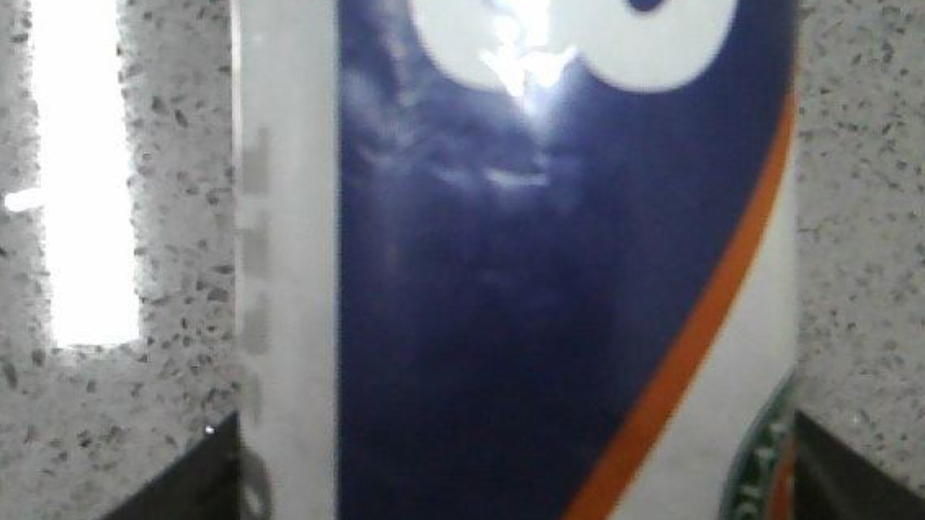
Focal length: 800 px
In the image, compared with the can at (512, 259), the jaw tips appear lower.
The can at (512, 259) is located 5.1 cm from the end effector's fingertips.
